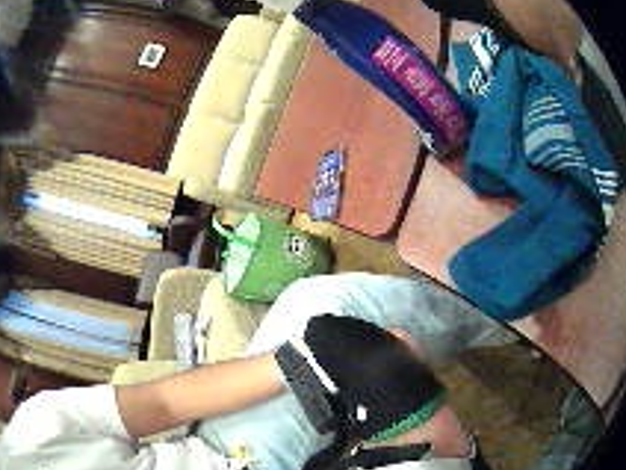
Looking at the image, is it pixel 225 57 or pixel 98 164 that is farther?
pixel 98 164

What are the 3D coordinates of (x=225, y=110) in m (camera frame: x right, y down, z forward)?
(-0.535, -0.835, 1.335)

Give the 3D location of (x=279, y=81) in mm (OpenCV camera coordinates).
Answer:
(-151, -863, 1139)

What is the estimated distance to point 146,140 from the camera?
223.5 centimetres

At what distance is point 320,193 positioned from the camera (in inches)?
19.51

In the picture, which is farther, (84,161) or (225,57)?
(84,161)

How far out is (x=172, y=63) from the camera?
2.080 metres

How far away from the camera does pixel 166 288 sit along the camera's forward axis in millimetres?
853

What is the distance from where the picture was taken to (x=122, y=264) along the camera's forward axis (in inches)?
93.53

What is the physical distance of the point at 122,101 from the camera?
1952 millimetres

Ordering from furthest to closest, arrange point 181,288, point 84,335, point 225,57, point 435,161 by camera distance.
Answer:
point 84,335 → point 225,57 → point 181,288 → point 435,161

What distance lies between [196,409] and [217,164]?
1417 mm

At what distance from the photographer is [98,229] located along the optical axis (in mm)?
2128

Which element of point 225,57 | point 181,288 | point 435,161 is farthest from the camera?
point 225,57

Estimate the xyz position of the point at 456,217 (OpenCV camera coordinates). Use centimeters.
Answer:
(17.1, -2.3, 25.7)

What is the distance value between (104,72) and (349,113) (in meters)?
3.365

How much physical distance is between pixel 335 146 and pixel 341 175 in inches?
3.57

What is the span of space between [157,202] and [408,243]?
9.645 feet

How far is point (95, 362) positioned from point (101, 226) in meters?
1.762

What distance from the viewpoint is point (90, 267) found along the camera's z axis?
7.169 ft

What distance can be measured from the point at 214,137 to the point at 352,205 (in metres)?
1.298

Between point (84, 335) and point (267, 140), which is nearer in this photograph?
point (267, 140)

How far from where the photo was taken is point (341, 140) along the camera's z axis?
48.7cm
